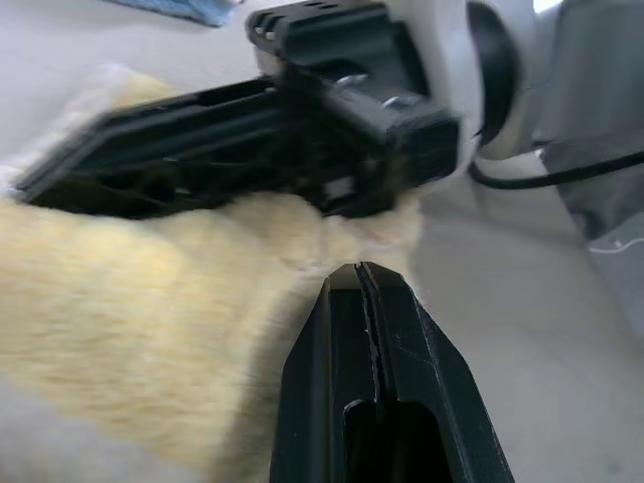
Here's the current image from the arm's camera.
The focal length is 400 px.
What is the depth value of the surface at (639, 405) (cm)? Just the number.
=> 11.4
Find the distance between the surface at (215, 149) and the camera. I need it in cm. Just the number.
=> 9.2
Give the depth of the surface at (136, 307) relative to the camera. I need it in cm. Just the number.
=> 7.1
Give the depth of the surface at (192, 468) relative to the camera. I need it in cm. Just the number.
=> 6.2
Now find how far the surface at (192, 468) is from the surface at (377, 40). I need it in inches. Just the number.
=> 3.8
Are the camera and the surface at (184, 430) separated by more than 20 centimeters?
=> No.
